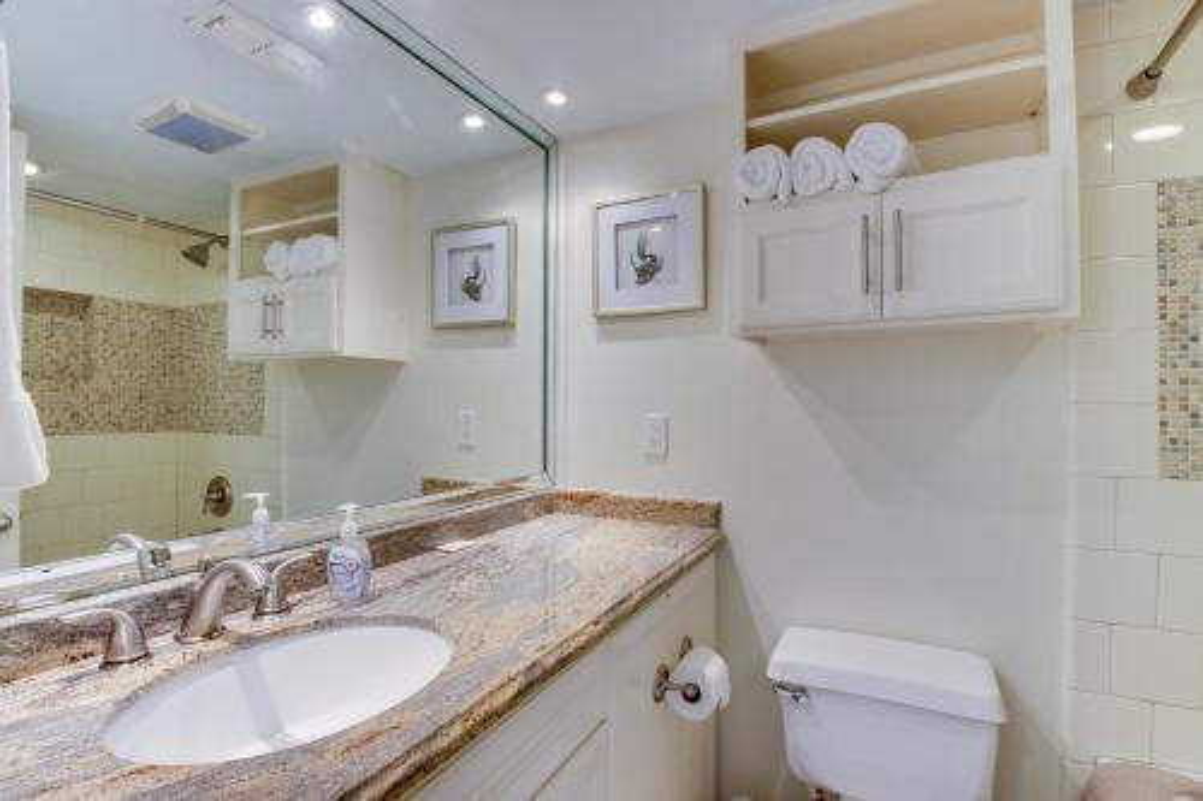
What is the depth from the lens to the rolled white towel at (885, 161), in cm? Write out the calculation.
Edge pixels: (848, 168), (910, 141)
Physical size across the view ≈ 14.4 cm
Apparent size = √((910 - 848)² + (168 - 141)²) = 68 px
Focal length ≈ 600 px
Depth = focal length × physical size / apparent size = 600 × 14.4 / 68 = 127.1 cm
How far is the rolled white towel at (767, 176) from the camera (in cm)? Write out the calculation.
Edge pixels: (765, 144), (765, 200)
Physical size across the view ≈ 12.8 cm
Apparent size = 200 - 144 = 56 px
Depth = focal length × physical size / apparent size = 600 × 12.8 / 56 = 137.1 cm
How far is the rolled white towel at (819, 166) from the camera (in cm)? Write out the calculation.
Edge pixels: (789, 172), (848, 172)
Physical size across the view ≈ 13.1 cm
Apparent size = 848 - 789 = 59 px
Depth = focal length × physical size / apparent size = 600 × 13.1 / 59 = 133.2 cm
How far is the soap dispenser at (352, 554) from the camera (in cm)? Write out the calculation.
Edge pixels: (350, 502), (349, 605)
Physical size across the view ≈ 19.1 cm
Apparent size = √((350 - 349)² + (605 - 502)²) = 103 px
Depth = focal length × physical size / apparent size = 600 × 19.1 / 103 = 111.3 cm
